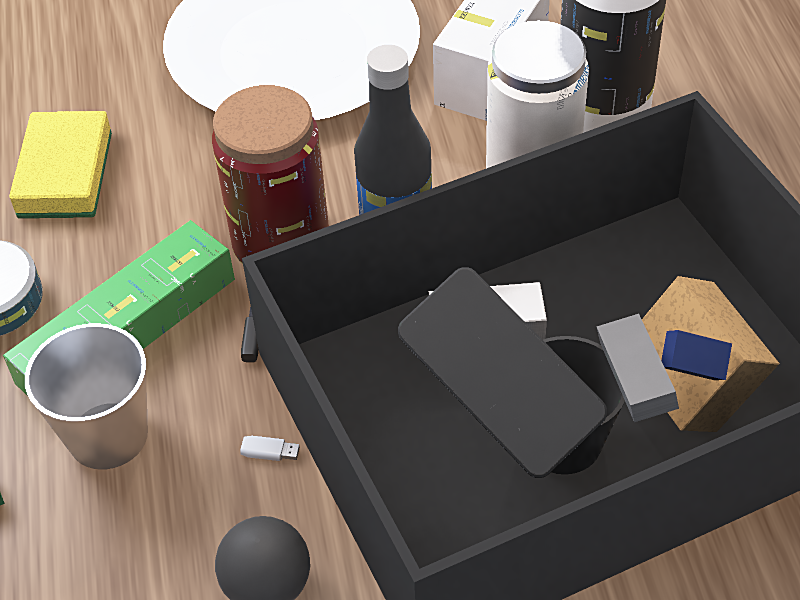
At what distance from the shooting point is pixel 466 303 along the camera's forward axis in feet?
3.340

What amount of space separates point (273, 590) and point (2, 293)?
36.8 centimetres

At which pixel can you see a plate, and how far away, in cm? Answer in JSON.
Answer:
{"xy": [285, 47], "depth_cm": 138.6}

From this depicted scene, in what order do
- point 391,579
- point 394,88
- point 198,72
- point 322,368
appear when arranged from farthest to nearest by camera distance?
point 198,72 → point 322,368 → point 394,88 → point 391,579

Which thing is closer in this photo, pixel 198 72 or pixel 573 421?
pixel 573 421

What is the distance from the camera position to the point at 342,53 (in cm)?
137.7

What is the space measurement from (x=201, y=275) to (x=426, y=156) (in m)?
0.217

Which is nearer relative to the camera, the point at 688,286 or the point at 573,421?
the point at 573,421

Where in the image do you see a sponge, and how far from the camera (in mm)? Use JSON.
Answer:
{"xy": [61, 165], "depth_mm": 1259}

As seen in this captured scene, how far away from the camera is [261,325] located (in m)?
1.089

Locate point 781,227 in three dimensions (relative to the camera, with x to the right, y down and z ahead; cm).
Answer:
(29.6, -5.6, 109.9)

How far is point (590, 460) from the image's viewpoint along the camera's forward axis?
106.0 cm

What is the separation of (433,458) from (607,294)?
216 millimetres

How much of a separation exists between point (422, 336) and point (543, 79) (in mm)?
253

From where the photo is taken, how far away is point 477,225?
3.761 ft

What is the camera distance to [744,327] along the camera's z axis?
1067 mm

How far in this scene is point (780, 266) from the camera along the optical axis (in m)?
1.122

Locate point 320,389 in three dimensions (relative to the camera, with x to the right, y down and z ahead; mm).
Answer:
(-55, 62, 982)

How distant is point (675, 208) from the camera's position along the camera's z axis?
123.5 centimetres
